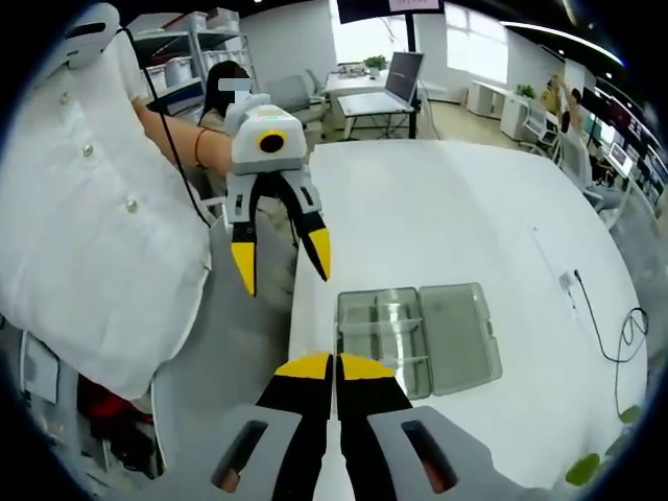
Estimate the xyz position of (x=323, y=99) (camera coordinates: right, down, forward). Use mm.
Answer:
(-146, -1902, 2216)

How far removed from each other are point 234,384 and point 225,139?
0.32 m

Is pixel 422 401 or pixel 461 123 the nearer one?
pixel 422 401

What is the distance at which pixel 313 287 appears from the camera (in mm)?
383

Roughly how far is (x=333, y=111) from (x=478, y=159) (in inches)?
91.18

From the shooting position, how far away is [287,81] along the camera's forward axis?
81.43 inches

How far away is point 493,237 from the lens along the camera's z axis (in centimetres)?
40.0

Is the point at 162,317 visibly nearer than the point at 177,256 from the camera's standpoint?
Yes

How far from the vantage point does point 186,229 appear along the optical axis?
0.23 m

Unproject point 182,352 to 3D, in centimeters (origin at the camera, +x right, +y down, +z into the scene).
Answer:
(-18.0, 11.5, 19.6)

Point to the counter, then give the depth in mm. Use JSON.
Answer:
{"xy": [438, 210], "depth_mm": 467}

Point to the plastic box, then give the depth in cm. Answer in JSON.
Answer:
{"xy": [381, 333], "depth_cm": 31.6}

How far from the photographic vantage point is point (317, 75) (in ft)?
9.38

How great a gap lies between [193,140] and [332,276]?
32.8cm

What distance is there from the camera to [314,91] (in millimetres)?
2726

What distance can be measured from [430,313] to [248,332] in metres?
0.27

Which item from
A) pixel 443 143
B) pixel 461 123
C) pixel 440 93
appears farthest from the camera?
pixel 461 123

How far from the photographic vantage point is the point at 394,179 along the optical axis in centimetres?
55.7

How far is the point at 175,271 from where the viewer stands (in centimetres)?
19.7
